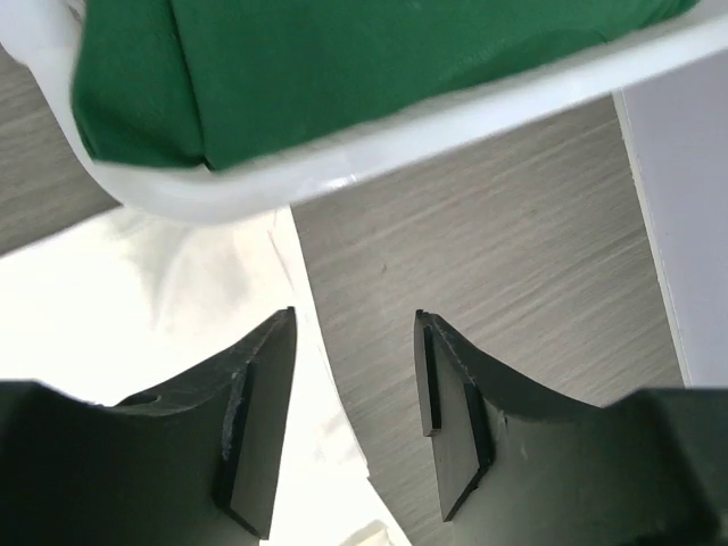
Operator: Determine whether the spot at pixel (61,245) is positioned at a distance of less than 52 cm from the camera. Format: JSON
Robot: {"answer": true}
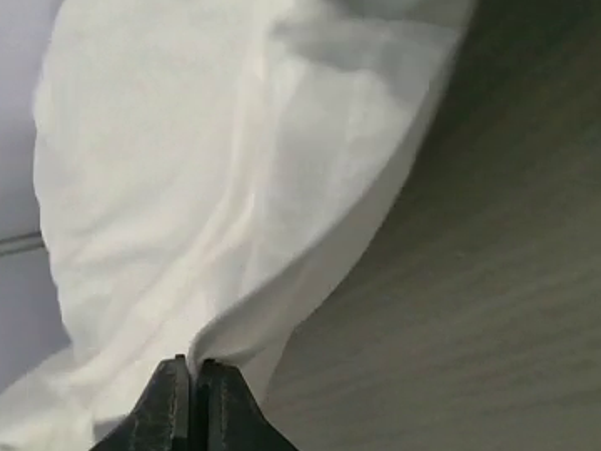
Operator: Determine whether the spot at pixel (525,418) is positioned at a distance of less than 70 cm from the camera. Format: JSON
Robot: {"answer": true}
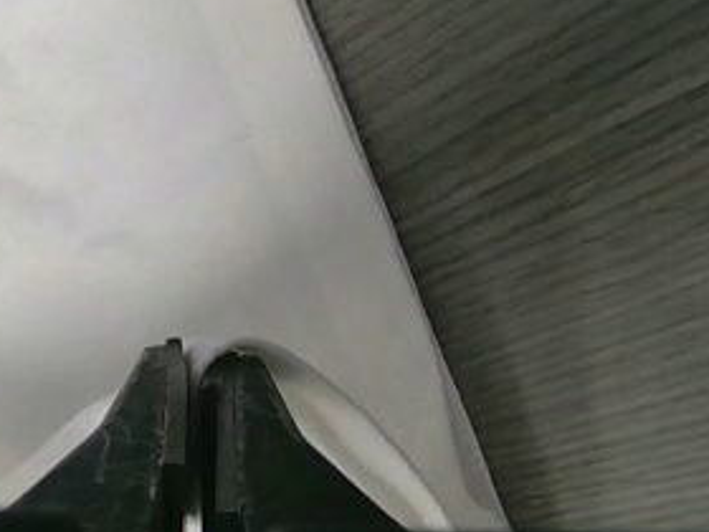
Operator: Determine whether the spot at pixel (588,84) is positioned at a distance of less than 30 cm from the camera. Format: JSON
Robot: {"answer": true}
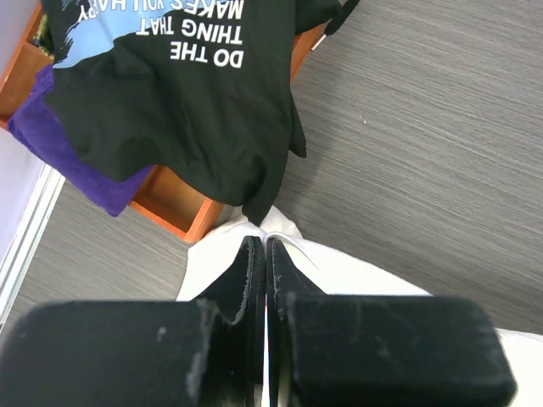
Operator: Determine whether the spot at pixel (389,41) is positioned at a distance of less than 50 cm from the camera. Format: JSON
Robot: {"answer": true}
